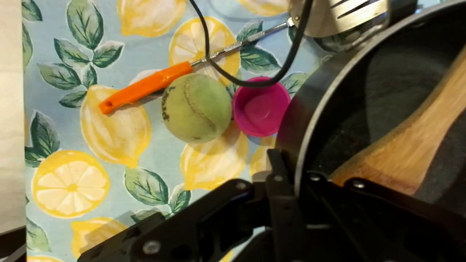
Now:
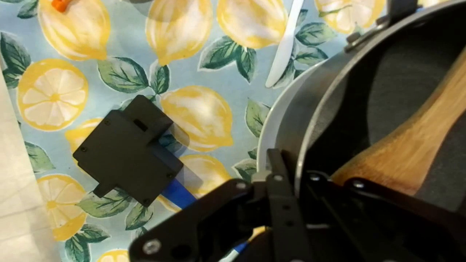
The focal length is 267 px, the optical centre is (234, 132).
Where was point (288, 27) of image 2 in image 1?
hidden
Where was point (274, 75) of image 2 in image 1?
hidden
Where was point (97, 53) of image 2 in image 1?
[128, 161]
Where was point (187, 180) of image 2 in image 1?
out of view
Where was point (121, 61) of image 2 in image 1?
[149, 175]
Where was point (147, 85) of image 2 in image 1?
[165, 203]
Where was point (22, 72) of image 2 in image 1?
[47, 155]
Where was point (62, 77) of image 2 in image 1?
[86, 172]
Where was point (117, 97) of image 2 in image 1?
[134, 205]
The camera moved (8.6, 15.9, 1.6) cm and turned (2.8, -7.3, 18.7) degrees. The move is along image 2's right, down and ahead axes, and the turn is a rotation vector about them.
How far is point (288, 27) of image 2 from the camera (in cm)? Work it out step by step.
In image 1: hidden, so can't triangulate
Estimated depth ≈ 28.2 cm
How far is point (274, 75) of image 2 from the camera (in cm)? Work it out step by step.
In image 1: hidden, so can't triangulate
Estimated depth ≈ 28.6 cm
